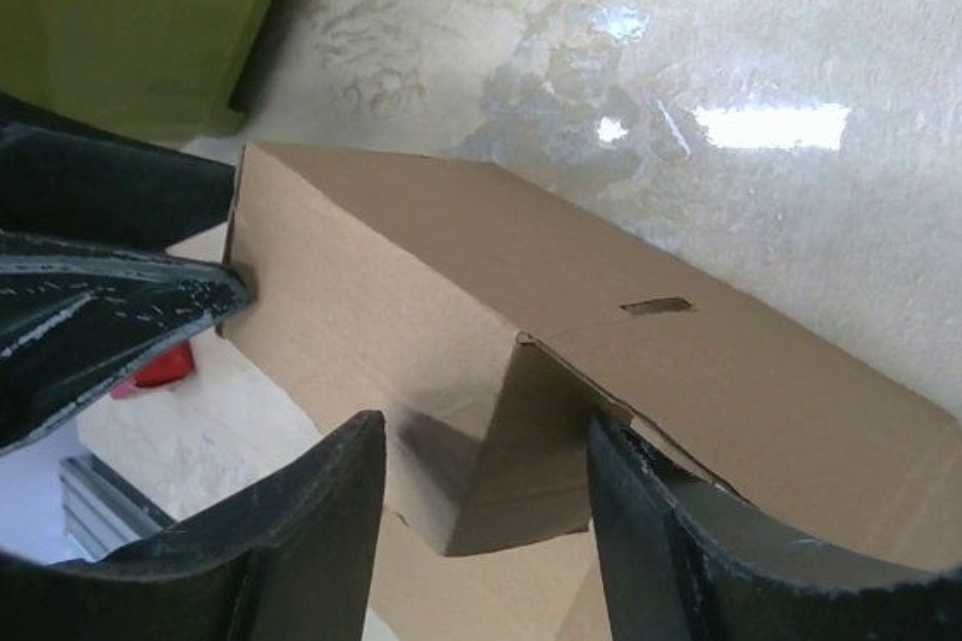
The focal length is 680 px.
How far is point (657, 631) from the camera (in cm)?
8.6
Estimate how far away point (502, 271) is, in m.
0.147
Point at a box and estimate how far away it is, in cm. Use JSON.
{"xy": [438, 293], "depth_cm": 13.3}
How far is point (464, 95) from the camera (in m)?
0.258
